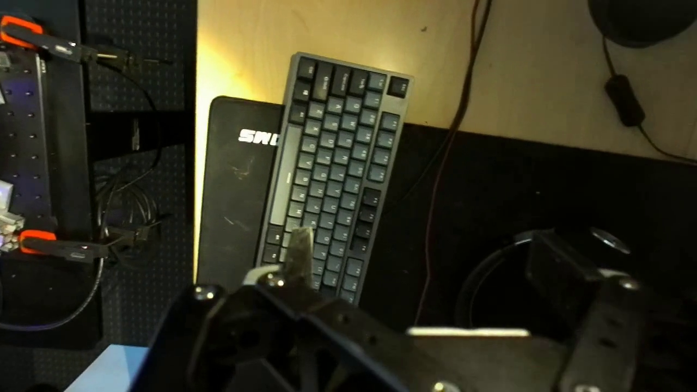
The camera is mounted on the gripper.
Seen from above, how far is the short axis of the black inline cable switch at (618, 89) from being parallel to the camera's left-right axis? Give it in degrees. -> 33°
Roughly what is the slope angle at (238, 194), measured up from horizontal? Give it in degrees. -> 1°
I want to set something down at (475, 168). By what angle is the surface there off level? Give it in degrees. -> 0°
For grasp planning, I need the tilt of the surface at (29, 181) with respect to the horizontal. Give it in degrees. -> 2°
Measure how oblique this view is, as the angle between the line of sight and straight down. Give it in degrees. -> 13°
